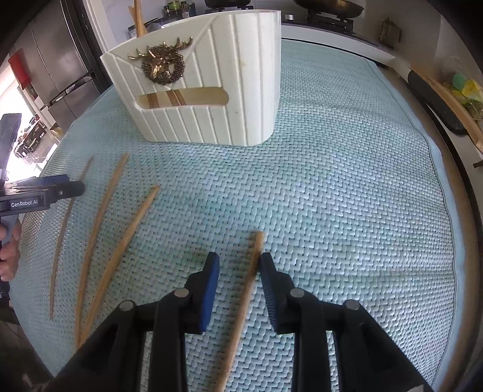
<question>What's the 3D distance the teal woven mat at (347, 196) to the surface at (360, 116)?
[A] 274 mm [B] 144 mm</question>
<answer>[B] 144 mm</answer>
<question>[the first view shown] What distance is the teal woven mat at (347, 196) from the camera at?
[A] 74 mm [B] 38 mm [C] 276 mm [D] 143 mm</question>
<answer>[D] 143 mm</answer>
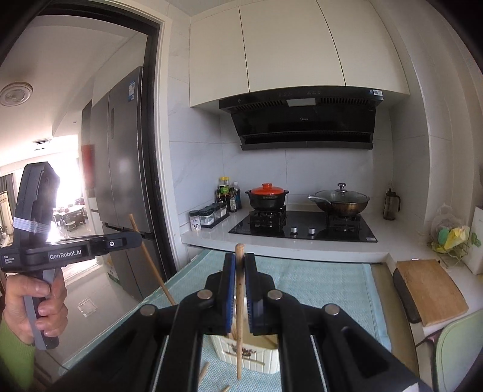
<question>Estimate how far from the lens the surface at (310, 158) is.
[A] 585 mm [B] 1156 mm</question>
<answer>[B] 1156 mm</answer>
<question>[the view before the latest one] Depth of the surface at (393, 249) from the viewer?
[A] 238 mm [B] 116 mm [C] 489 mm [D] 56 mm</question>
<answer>[B] 116 mm</answer>
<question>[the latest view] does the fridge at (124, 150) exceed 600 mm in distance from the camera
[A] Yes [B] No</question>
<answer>[A] Yes</answer>
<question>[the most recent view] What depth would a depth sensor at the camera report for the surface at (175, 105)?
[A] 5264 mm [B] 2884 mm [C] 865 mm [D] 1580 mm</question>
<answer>[C] 865 mm</answer>
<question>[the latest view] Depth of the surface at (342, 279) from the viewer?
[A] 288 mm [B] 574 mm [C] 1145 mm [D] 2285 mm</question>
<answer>[B] 574 mm</answer>
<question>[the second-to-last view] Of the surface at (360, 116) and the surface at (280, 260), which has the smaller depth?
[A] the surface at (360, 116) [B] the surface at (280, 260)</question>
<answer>[B] the surface at (280, 260)</answer>
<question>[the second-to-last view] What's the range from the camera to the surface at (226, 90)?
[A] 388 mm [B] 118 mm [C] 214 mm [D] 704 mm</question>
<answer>[B] 118 mm</answer>
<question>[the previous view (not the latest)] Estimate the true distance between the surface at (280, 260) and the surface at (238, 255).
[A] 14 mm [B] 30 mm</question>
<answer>[B] 30 mm</answer>
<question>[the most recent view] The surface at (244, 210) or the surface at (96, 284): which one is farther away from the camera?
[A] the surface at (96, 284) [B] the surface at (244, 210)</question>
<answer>[A] the surface at (96, 284)</answer>
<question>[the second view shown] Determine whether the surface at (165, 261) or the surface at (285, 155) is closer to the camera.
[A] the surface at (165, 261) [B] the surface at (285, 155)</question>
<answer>[A] the surface at (165, 261)</answer>
